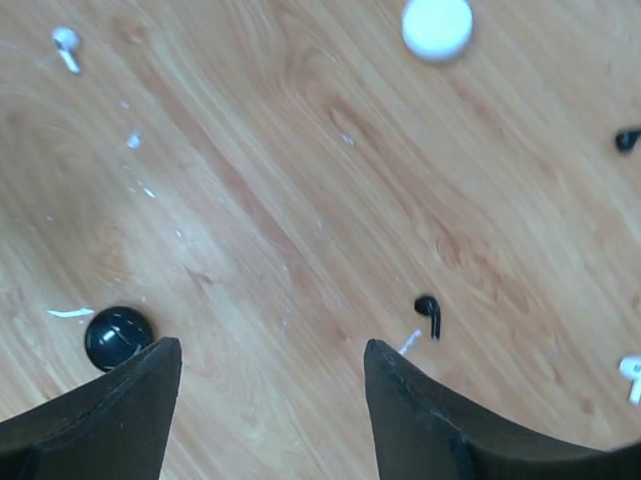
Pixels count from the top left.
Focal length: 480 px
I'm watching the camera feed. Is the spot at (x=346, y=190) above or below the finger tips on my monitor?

Above.

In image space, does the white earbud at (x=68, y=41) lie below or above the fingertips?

Above.

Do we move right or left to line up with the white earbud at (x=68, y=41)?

Left.

